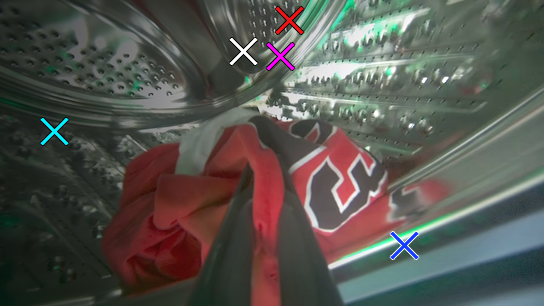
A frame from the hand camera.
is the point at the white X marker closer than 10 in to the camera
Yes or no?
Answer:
No.
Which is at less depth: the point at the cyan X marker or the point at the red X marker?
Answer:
The point at the cyan X marker.
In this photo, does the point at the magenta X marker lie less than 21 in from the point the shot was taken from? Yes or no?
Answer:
Yes.
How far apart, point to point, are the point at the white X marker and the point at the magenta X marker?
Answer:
2.5 in.
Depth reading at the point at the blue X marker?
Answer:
4.3 in.
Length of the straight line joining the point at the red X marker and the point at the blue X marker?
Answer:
12.6 in.
